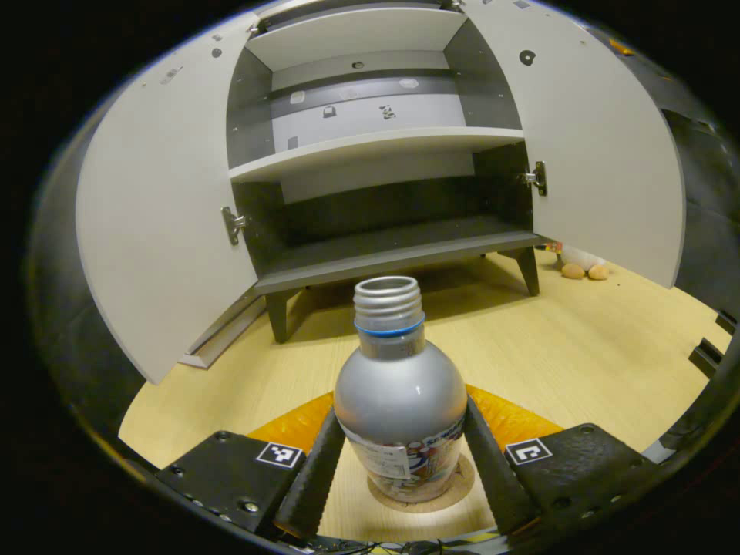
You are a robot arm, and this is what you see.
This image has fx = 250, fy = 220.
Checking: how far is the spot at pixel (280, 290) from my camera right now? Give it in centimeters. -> 36.7 centimeters
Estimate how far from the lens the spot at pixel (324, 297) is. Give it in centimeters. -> 53.9 centimeters
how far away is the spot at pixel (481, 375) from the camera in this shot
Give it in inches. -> 9.4 inches
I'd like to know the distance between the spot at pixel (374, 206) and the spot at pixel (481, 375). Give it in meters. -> 0.447 meters
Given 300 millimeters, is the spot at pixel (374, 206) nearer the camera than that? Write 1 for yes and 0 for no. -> 0
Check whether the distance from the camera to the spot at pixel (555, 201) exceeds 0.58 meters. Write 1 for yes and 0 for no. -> 0
